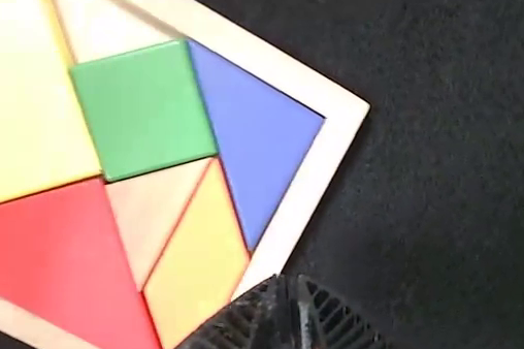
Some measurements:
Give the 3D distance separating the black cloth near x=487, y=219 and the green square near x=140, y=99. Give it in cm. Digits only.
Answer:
12.4
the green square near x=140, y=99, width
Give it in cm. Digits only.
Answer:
3.8
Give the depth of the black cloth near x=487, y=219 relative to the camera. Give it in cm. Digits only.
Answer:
16.5
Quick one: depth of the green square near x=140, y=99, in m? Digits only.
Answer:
0.154
